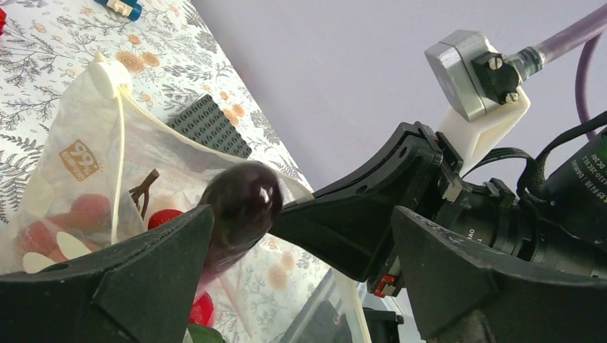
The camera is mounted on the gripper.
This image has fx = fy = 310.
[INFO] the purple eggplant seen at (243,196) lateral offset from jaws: 29 millimeters left.
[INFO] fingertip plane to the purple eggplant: 12 millimeters.
